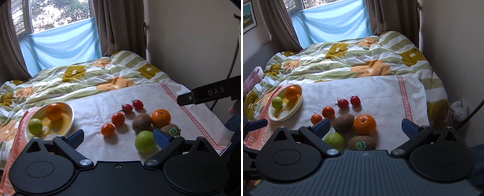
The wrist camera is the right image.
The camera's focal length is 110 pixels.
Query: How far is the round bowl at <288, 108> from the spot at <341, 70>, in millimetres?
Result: 512 millimeters
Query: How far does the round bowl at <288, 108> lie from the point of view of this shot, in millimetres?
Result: 383 millimeters
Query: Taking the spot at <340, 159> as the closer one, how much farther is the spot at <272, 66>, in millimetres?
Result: 980 millimeters
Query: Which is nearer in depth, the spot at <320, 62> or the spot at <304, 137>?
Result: the spot at <304, 137>
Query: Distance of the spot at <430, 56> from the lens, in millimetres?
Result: 1019 millimeters
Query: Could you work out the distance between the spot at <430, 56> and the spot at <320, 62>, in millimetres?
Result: 1144 millimeters
